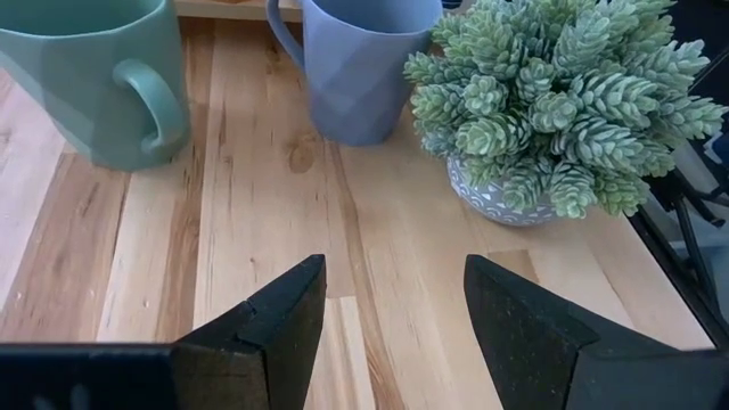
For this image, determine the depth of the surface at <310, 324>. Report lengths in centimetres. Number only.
8.6

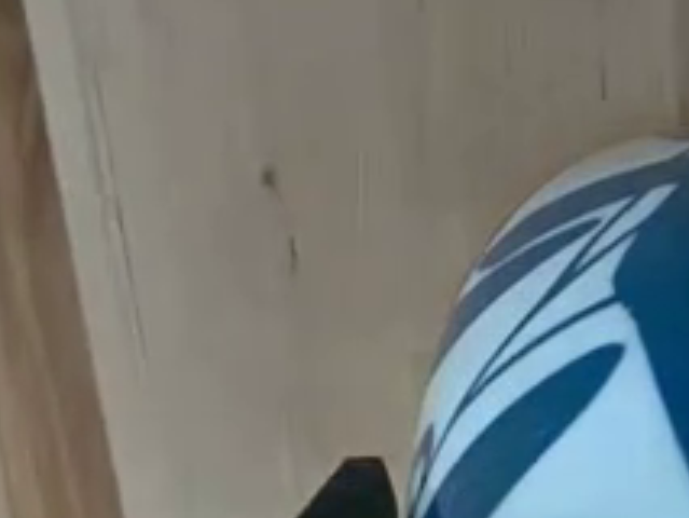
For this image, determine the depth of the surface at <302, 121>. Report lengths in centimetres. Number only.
15.0

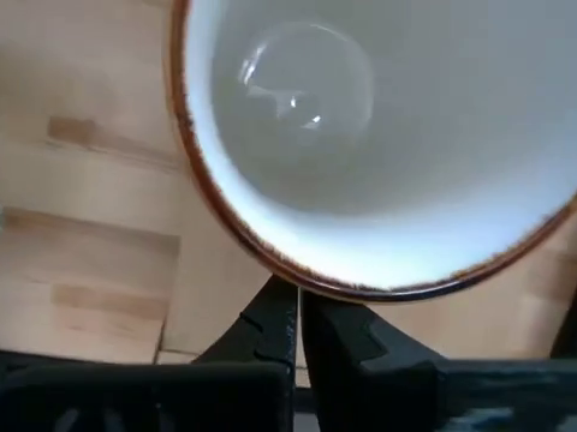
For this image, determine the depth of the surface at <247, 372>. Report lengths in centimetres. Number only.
3.5

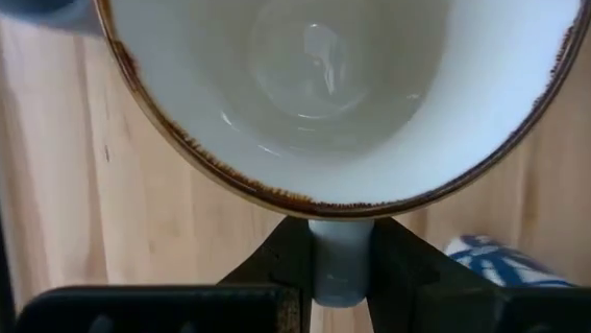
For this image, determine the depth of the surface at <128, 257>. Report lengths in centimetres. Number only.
33.4

